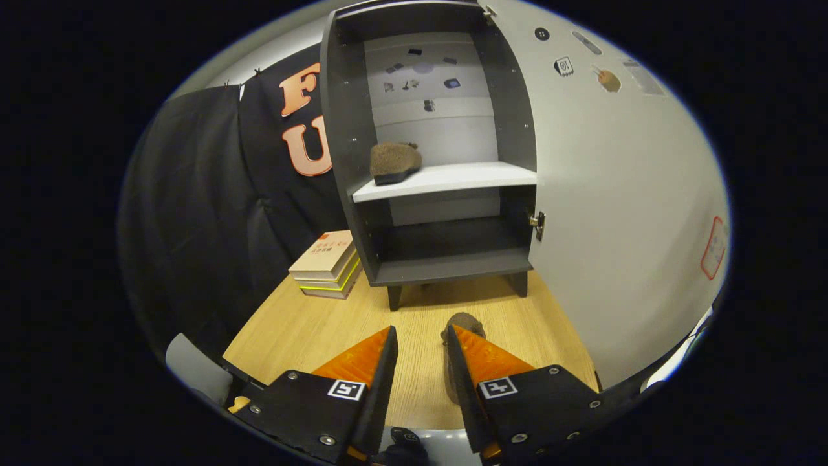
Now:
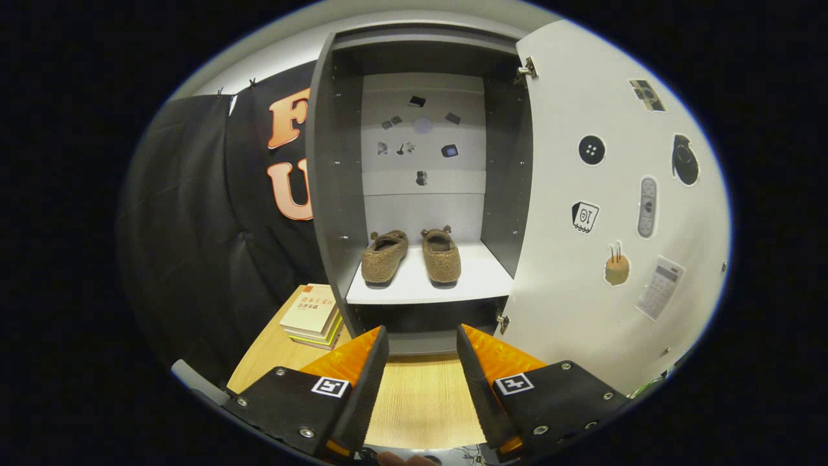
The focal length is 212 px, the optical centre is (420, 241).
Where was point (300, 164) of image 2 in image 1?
[313, 122]
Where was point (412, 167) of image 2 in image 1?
[419, 98]
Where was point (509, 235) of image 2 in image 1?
[522, 131]
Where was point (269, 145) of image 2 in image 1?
[282, 113]
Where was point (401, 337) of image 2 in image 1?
[419, 263]
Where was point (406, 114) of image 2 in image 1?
[407, 61]
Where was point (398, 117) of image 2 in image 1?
[399, 64]
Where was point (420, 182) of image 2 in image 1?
[428, 109]
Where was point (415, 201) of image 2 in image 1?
[426, 125]
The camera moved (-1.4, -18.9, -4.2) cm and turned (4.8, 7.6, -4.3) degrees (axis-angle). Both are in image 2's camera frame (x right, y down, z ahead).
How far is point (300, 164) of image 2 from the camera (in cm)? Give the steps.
Match in image 1: (313, 122)
Lens distortion: too large to triangulate
Estimated depth ~ 70.4 cm
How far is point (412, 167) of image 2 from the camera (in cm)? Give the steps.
Match in image 1: (419, 98)
Lens distortion: too large to triangulate
Estimated depth ~ 55.2 cm
